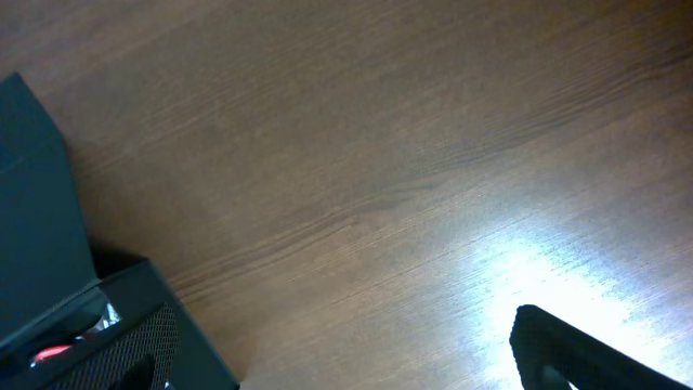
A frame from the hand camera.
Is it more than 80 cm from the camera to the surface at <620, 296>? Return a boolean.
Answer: False
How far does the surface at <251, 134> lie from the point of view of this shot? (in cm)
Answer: Around 38.2 cm.
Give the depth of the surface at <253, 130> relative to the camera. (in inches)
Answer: Around 15.0 in.
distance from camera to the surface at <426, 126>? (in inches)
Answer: Around 15.1 in.
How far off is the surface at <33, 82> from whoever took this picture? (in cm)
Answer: Around 37.5 cm.
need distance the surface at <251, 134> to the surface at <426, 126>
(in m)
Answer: Around 0.190 m.
